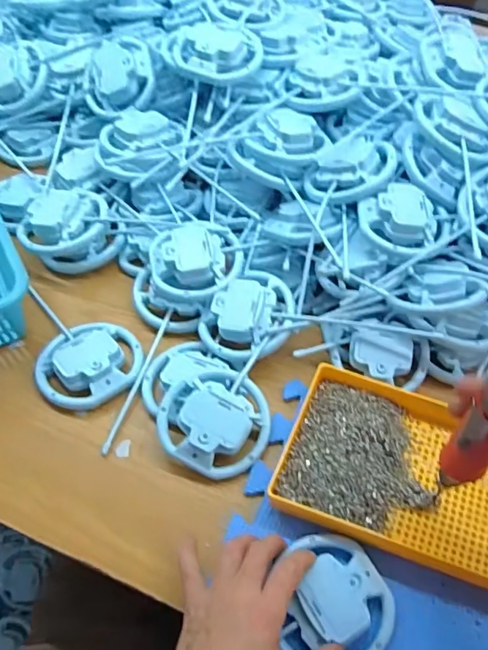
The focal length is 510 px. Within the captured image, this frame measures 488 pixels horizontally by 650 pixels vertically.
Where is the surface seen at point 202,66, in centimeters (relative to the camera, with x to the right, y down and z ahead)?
(-4.5, -30.2, 63.8)

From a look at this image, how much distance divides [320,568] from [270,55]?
59.1 centimetres

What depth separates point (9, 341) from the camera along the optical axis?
1.911 feet

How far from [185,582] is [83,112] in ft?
2.10

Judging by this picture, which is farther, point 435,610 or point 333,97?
point 333,97

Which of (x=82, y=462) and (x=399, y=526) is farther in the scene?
(x=82, y=462)

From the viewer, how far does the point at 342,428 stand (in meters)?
0.47

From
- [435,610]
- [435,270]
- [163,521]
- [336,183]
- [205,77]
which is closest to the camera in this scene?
[435,610]

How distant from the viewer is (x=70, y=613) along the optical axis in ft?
1.70

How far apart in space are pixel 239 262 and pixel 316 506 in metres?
0.28

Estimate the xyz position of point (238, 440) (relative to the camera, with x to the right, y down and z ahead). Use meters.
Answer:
(-0.004, 0.108, 0.466)

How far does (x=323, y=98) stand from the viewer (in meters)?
0.61

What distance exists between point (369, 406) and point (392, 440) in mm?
40

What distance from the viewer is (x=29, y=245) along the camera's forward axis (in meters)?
0.63

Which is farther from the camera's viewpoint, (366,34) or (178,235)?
(366,34)

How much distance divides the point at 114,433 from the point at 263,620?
24.0 centimetres

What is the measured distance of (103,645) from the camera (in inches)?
18.96

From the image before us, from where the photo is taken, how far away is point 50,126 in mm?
774

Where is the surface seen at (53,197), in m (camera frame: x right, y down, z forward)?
(-0.217, -0.144, 0.632)

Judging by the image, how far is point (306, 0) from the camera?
0.85 metres

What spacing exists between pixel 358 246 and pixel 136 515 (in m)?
0.35

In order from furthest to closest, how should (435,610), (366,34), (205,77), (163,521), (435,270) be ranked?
(366,34)
(205,77)
(435,270)
(163,521)
(435,610)

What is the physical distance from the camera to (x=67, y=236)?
2.025ft
